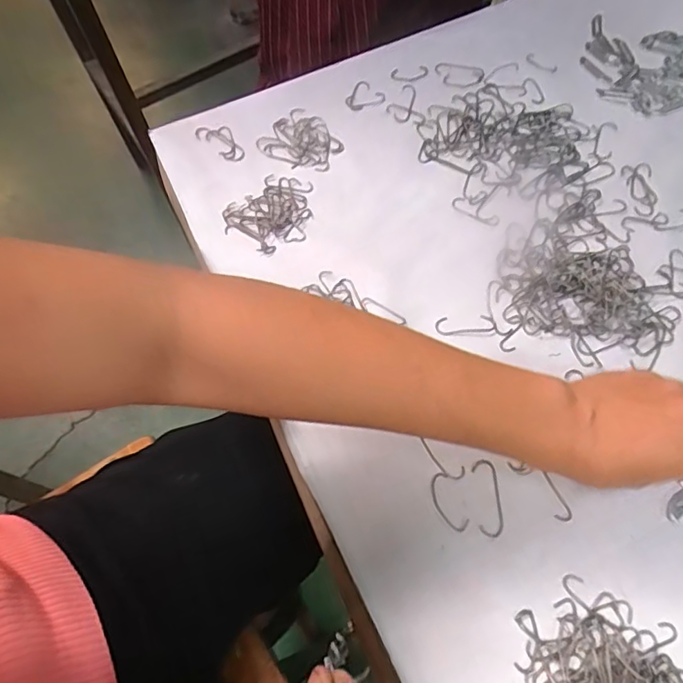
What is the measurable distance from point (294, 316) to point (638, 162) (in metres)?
0.379

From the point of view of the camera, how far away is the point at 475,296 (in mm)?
411

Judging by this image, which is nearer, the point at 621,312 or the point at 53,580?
the point at 53,580

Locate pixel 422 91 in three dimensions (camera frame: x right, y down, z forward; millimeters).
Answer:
(76, -236, 508)

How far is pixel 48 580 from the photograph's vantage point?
12.87 inches

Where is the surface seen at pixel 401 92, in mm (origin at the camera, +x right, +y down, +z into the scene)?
(57, -236, 510)

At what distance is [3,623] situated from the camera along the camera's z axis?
28.3 centimetres

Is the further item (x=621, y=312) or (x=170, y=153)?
(x=170, y=153)

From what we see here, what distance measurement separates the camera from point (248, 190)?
1.509ft

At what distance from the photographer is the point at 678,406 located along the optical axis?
11.21 inches

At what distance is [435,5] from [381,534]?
24.70 inches

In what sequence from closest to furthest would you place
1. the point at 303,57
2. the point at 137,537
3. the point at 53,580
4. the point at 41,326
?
the point at 41,326 → the point at 53,580 → the point at 137,537 → the point at 303,57

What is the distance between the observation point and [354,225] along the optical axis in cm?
43.9

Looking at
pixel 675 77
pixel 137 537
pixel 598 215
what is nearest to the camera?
pixel 137 537

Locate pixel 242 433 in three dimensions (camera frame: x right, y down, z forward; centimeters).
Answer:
(-8.5, 7.9, 46.6)

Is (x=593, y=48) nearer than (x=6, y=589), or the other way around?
(x=6, y=589)

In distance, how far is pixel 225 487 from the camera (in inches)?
16.47

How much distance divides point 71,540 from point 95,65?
3.698 ft

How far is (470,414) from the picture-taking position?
0.895ft

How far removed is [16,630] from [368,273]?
31.0cm

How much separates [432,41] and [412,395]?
1.381ft

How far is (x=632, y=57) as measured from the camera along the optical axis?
1.702 feet

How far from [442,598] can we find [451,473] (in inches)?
3.01
